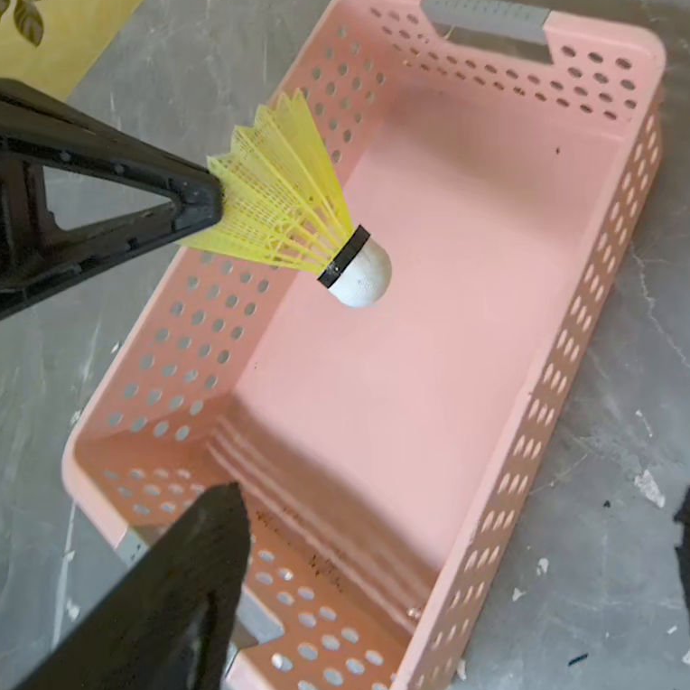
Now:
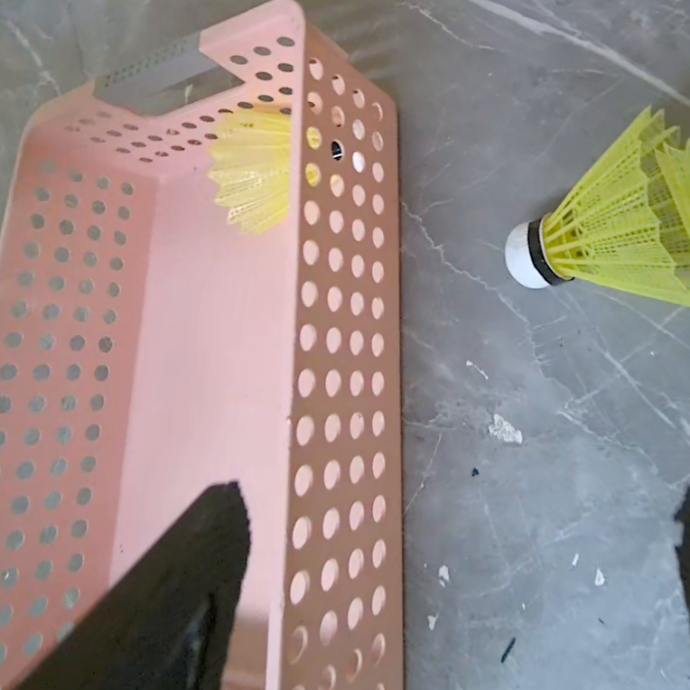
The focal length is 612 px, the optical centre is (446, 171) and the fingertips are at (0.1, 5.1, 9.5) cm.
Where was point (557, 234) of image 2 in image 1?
out of view
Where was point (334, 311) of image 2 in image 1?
[577, 323]
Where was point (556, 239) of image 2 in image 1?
out of view
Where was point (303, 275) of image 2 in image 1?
[579, 290]
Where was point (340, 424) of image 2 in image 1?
[539, 411]
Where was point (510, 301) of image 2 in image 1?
out of view
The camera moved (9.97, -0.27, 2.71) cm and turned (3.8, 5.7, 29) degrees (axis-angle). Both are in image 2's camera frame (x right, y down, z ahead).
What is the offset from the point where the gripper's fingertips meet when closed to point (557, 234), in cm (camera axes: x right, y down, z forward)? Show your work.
Match in image 1: out of view, so can't triangulate
Depth ≈ 23.5 cm
Right of the camera ≈ 4.3 cm
Down from the camera ≈ 2.2 cm
From the fingertips = (right, down, depth) - fingertips = (4.3, 2.2, 23.5) - (0.1, 5.1, 9.5) = (4.2, -2.9, 14.0) cm
Between the fingers? no
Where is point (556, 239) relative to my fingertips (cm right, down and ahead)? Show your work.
Match in image 1: out of view, so can't triangulate
Depth ≈ 23.6 cm
Right of the camera = (x - centre x) * depth / focal length = (556 - 446) * 23.6 / 612 = 4.2 cm
Down from the camera = (y - centre y) * depth / focal length = (239 - 171) * 23.6 / 612 = 2.6 cm
From the fingertips = (right, down, depth) - fingertips = (4.2, 2.6, 23.6) - (0.1, 5.1, 9.5) = (4.1, -2.5, 14.1) cm
Between the fingers? no
